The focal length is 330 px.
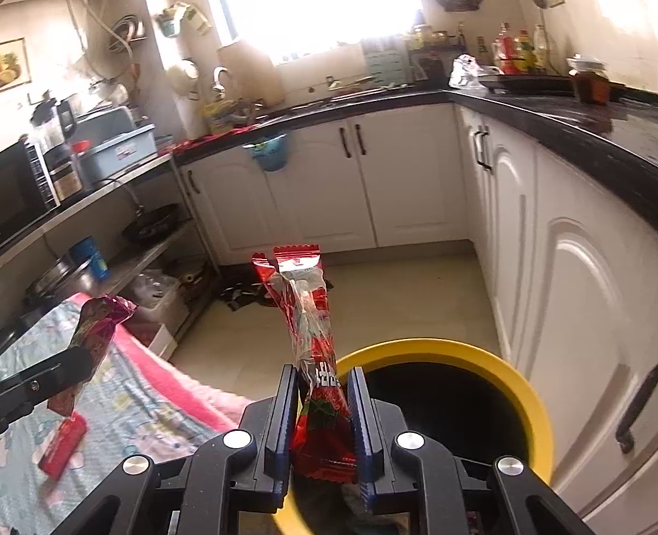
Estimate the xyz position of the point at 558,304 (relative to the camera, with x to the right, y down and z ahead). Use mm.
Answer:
(315, 43, 374)

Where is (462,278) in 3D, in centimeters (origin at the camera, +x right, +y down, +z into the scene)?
(54.9, 3.7, 128.4)

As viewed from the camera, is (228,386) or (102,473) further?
(228,386)

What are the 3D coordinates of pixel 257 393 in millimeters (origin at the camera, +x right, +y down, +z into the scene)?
(-241, 422, 1043)

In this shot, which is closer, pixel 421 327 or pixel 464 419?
pixel 464 419

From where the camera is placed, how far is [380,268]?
151.2 centimetres

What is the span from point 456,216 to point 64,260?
159.5 centimetres

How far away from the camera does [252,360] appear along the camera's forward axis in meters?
1.19

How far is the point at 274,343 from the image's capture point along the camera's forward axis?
1.25 m

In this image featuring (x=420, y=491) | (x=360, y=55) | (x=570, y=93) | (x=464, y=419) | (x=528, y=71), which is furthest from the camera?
(x=360, y=55)

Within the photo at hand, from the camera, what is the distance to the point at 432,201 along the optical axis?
1309 millimetres

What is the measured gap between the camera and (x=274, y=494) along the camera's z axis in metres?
0.06

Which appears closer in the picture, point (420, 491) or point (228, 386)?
point (420, 491)

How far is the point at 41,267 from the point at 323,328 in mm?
1539

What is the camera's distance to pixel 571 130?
8.38 inches

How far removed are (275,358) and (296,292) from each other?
1.10 m

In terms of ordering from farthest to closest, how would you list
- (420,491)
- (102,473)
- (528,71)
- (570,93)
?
(528,71) > (570,93) > (102,473) > (420,491)

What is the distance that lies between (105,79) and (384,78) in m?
1.52

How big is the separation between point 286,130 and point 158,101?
0.93 meters

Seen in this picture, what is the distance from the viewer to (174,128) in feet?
5.33

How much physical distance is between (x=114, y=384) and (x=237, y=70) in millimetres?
1831

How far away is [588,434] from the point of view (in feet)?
0.79

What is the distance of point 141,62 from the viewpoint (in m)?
1.41
